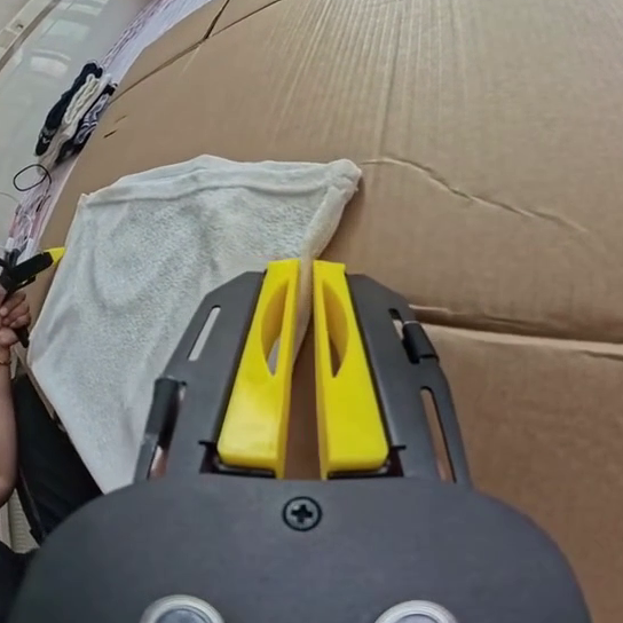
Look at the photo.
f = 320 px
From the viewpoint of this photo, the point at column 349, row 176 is 21cm away.
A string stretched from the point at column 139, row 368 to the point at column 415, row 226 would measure 28cm.
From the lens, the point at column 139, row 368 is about 29cm away.
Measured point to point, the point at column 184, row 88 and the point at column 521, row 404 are 62cm apart.
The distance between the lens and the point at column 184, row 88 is 44cm.
